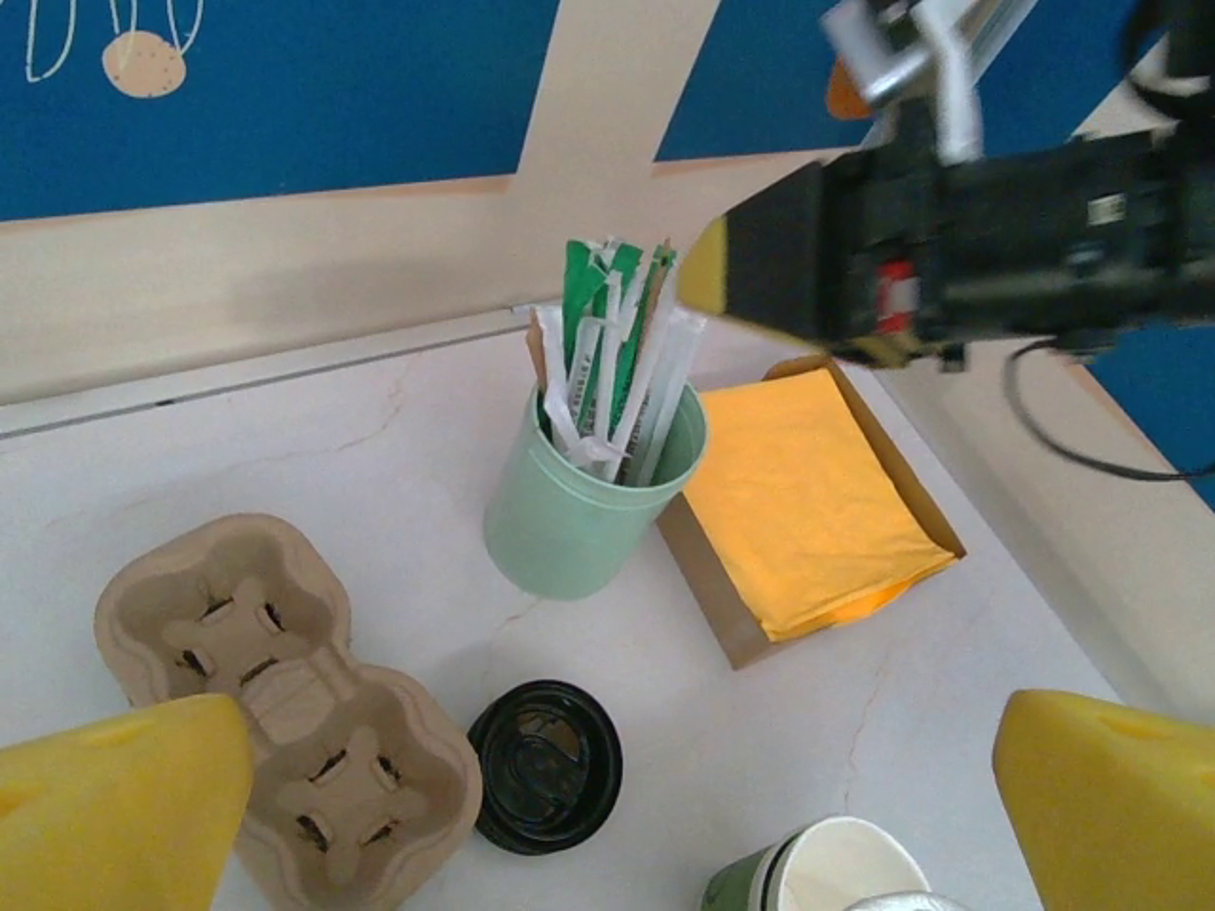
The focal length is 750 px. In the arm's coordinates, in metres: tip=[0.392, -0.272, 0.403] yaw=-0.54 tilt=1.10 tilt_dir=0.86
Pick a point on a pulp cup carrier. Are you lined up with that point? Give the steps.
Pulp cup carrier: pixel (287, 705)
Where the gripper would land if lowered straight down: below the image
Error right in the image ≈ -0.069 m
Error up in the image ≈ 0.087 m
Image right, in the arm's axes = (cos(yaw), sin(yaw)) = (cos(-0.54), sin(-0.54)) = (0.858, -0.514)
Image up, in the arm's axes = (-sin(yaw), cos(yaw)) = (0.514, 0.858)
Move = error right × image right + error up × image up = -0.069 × (0.858, -0.514) + 0.087 × (0.514, 0.858) = (-0.014, 0.110) m
Target = tip + move = (0.392, -0.272) + (-0.014, 0.110) = (0.378, -0.162) m
Length of the move = √((-0.014)² + 0.110²) = 0.111 m
Lined up (within 0.02 m)? 0.111 ≥ 0.02, so no
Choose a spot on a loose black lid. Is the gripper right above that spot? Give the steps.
Loose black lid: pixel (545, 765)
Where the gripper would land if lowered straight down: below the image
Error right in the image ≈ 0.072 m
Error up in the image ≈ 0.080 m
Image right, in the arm's axes = (cos(yaw), sin(yaw)) = (cos(-0.54), sin(-0.54)) = (0.858, -0.514)
Image up, in the arm's axes = (-sin(yaw), cos(yaw)) = (0.514, 0.858)
Move = error right × image right + error up × image up = 0.072 × (0.858, -0.514) + 0.080 × (0.514, 0.858) = (0.103, 0.032) m
Target = tip + move = (0.392, -0.272) + (0.103, 0.032) = (0.495, -0.240) m
Length of the move = √(0.103² + 0.032²) = 0.108 m
Lined up (within 0.02 m)? 0.108 ≥ 0.02, so no
